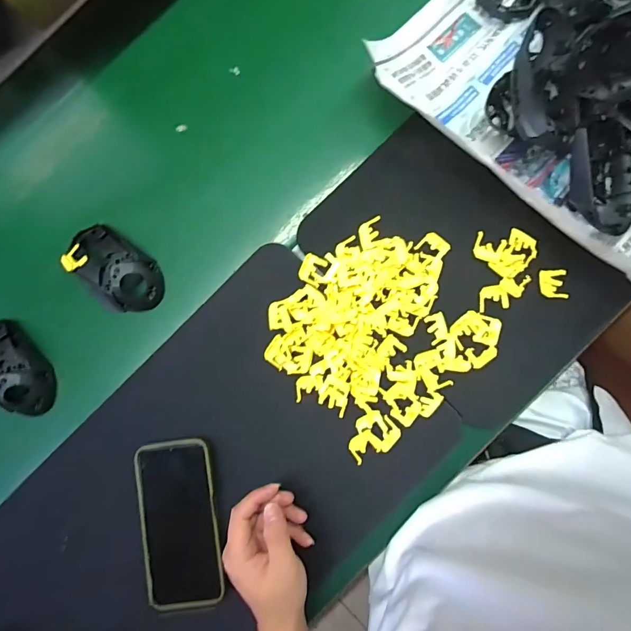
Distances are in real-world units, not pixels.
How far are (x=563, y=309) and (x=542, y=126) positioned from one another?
0.603ft

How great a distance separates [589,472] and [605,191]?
287 millimetres

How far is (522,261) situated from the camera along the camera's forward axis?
0.418m

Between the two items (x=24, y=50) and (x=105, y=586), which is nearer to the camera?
(x=105, y=586)

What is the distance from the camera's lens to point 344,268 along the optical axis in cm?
42.4

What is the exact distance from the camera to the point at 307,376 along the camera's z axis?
428 millimetres

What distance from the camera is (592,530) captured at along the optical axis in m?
0.268

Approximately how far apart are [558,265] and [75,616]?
626 millimetres

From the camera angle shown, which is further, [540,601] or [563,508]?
[563,508]

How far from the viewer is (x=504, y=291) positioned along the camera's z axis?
41.8 centimetres

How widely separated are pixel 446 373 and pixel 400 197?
0.644ft

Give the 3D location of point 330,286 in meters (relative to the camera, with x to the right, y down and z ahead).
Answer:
(0.016, -0.031, 0.427)

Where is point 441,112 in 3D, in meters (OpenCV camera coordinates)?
(0.133, -0.214, 0.423)

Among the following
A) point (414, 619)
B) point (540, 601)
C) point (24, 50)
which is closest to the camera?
point (540, 601)

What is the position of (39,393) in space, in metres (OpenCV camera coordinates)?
(-0.300, 0.085, 0.444)

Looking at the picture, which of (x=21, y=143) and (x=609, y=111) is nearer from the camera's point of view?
(x=609, y=111)

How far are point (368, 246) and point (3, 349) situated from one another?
0.407 metres

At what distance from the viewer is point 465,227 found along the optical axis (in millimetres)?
430

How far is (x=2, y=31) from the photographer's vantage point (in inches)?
18.64

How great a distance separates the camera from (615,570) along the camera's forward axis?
23.0cm

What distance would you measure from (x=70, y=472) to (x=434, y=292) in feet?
1.425

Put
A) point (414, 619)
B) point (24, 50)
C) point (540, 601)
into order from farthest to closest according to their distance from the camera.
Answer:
point (24, 50) > point (414, 619) > point (540, 601)

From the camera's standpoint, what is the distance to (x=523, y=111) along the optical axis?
375 millimetres
